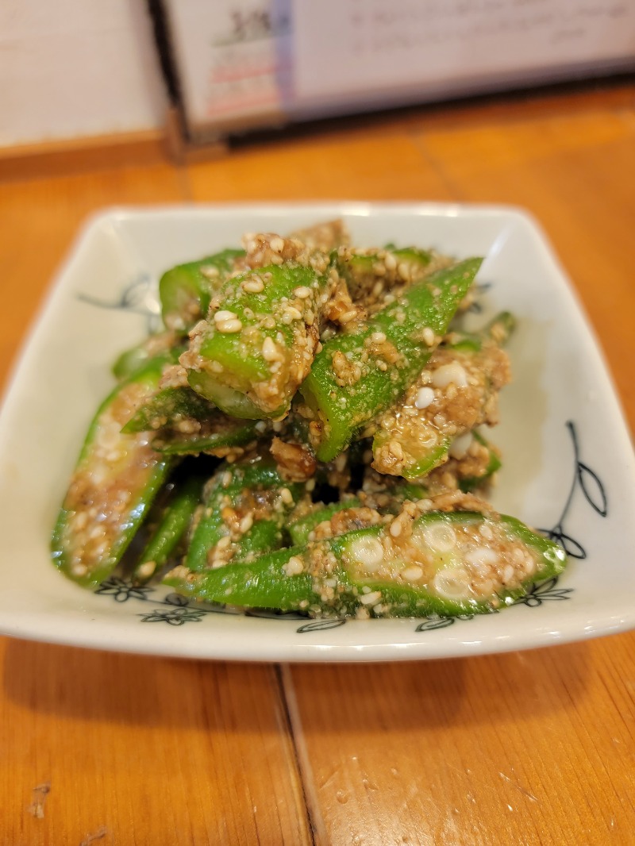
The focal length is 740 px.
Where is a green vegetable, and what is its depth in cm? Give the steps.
Location: (394, 569)
Opposite edges: (174, 586), (563, 555)
Size in pixels = √((563 - 174)² + (586 - 555)²) = 390 px
Actual size ≈ 5.3 cm
Depth = focal length × actual size / size in pixels = 740 × 5.3 / 390 = 10.1 cm
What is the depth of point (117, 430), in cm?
11.9
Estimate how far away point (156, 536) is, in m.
0.114
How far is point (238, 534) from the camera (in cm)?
11.0
